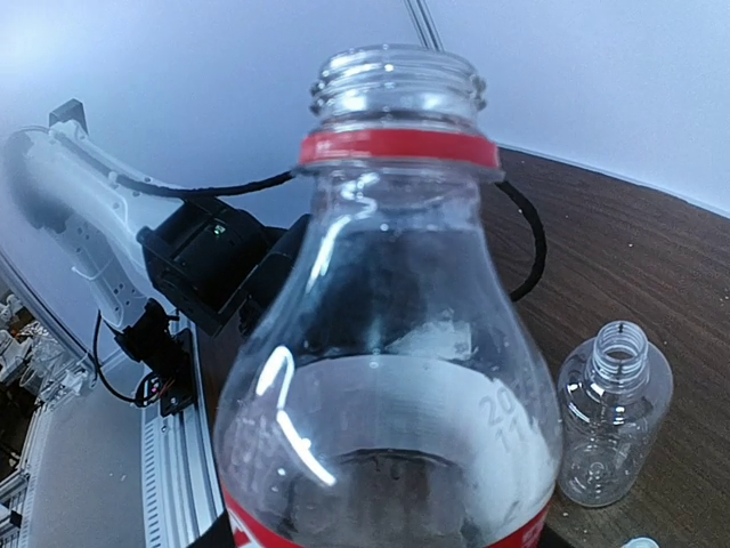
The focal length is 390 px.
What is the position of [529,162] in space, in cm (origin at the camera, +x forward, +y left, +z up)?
(65.4, -29.3, 20.1)

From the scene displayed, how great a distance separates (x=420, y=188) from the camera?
60 mm

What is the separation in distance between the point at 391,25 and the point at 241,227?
68.0 cm

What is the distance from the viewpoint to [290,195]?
2.482 feet

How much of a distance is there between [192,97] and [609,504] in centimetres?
80.4

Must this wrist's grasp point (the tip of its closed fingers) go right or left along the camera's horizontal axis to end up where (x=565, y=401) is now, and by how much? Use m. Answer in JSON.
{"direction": "right", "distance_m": 0.101}

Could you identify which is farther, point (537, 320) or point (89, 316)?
point (89, 316)

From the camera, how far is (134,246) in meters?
0.24

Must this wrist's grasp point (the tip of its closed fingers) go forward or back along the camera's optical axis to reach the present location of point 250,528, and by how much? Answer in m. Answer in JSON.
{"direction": "back", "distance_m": 0.039}

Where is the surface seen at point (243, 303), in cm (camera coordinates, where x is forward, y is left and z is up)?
(24.5, 8.3, -2.1)

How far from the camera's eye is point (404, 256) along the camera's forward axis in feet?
0.20

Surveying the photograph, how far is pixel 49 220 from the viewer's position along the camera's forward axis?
30.8 cm

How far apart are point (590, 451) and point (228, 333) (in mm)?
560

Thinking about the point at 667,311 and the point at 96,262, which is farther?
the point at 96,262

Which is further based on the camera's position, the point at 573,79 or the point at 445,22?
the point at 445,22

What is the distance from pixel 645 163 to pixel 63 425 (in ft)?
3.86

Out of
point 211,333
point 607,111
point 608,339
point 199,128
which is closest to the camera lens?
point 608,339

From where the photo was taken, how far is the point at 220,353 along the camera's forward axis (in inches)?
22.59

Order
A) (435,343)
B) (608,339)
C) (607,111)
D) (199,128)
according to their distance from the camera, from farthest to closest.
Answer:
(199,128) > (607,111) > (608,339) > (435,343)

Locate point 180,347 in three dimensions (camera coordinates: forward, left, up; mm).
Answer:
(582, 315, -126)

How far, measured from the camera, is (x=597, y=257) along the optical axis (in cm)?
41.8

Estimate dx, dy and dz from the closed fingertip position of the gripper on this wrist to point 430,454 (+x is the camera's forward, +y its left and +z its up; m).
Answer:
(-0.039, -0.007, 0.027)

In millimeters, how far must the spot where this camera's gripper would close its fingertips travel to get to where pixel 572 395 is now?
134

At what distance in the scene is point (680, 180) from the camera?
0.43 metres

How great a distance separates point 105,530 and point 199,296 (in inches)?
17.17

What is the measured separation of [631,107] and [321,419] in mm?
607

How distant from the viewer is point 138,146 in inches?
23.27
